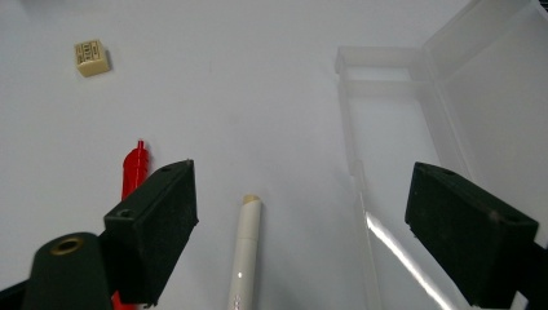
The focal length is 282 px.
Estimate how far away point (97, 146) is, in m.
0.209
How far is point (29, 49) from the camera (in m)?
0.268
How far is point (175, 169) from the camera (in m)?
0.088
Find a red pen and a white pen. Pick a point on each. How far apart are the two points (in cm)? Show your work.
Red pen: pixel (132, 172), depth ≈ 18.6 cm
White pen: pixel (247, 252), depth ≈ 15.8 cm
Difference across the image ≈ 9.0 cm
Depth difference = 18.6 - 15.8 = 2.8 cm
Distance = sqrt(difference across the image^2 + depth difference^2) = sqrt(9.0^2 + 2.8^2) = 9.4 cm
